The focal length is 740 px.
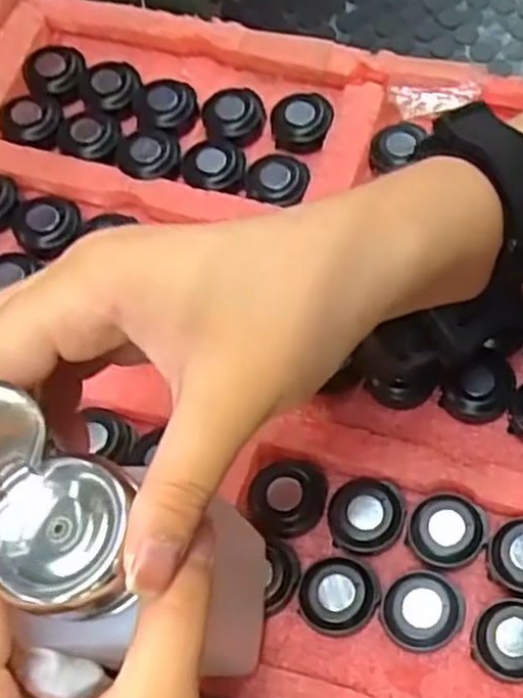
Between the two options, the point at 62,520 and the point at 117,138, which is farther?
the point at 117,138

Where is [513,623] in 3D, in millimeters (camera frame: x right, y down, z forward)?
(90, 99, 246)

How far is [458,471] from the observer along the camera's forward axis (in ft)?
0.919

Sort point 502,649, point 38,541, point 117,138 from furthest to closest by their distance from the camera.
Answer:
point 117,138 > point 502,649 > point 38,541

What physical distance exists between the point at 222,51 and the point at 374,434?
0.743 ft

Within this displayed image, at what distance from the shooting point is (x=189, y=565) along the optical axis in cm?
18.6

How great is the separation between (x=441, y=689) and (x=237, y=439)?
142 mm

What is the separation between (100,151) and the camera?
1.287 ft

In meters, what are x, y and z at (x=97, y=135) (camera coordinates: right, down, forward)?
(-0.075, -0.098, 0.395)

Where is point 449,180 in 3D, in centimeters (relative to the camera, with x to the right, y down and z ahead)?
(5.6, -4.8, 22.0)

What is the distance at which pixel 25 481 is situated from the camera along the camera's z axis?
190 millimetres

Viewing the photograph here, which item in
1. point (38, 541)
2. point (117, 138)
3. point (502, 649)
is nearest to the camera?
point (38, 541)

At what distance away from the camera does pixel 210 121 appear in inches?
15.43

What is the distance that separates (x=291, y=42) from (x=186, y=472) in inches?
11.41

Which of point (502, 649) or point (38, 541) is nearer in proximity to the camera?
point (38, 541)

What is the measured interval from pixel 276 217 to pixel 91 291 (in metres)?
0.049

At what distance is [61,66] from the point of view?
415 mm

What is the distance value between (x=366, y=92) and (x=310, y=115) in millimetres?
32

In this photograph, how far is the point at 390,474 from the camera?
0.286 m

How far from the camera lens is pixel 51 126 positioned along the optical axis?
40.5 centimetres

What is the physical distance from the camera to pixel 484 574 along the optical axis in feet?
0.876

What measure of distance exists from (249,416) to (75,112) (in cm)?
27.5
